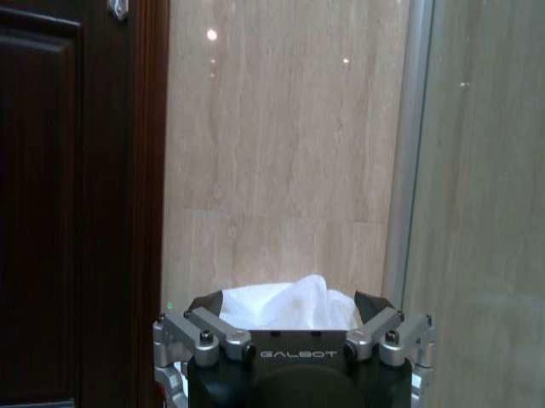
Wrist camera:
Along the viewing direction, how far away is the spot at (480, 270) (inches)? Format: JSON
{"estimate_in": 18.6}
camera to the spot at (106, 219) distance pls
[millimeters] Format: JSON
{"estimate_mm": 632}
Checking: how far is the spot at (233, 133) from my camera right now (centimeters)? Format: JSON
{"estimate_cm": 56.9}
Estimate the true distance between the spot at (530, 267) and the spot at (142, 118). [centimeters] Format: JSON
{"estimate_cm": 66.3}
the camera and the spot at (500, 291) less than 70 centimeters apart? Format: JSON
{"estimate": true}
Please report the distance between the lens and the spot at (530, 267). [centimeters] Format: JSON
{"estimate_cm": 39.9}
